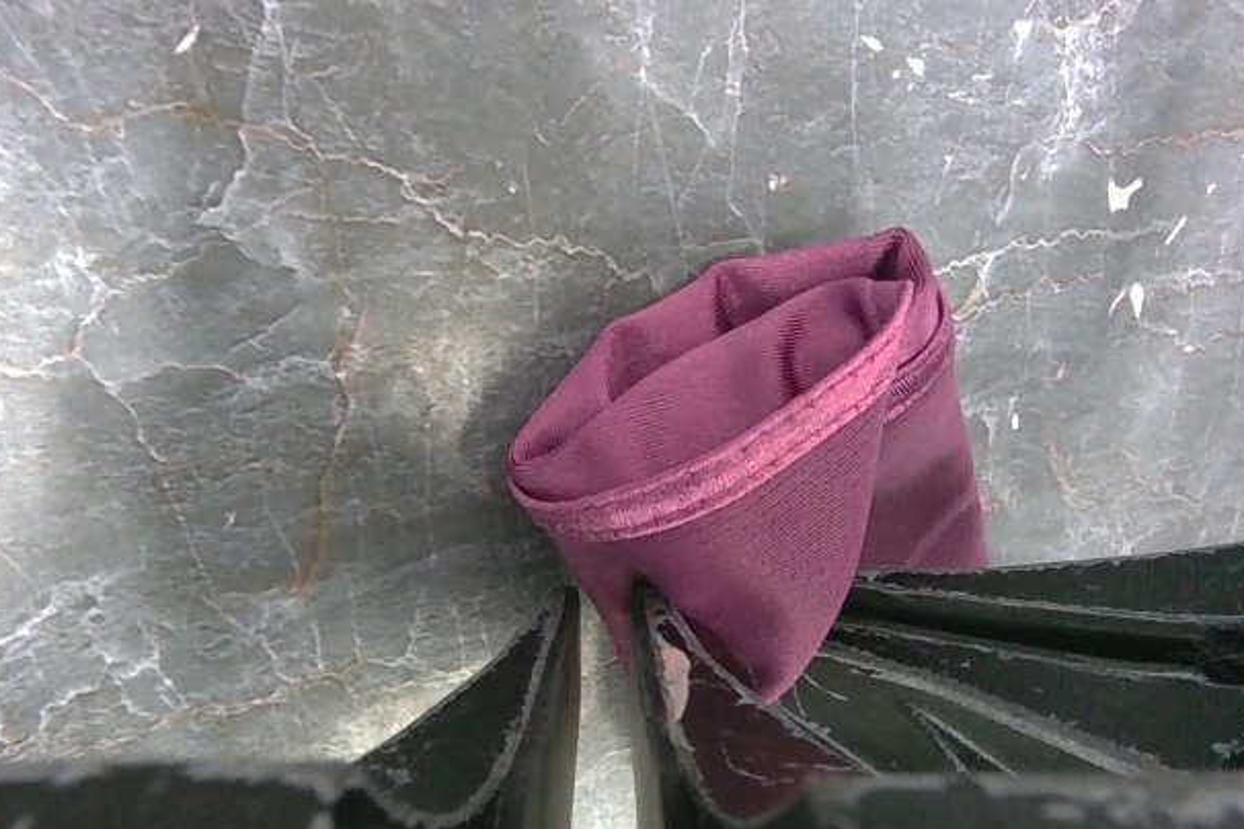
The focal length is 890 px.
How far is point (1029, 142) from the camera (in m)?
0.170
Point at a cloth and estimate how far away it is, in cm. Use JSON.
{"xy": [740, 462], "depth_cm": 12.4}
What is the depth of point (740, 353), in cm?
13.5
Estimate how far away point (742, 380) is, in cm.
13.4
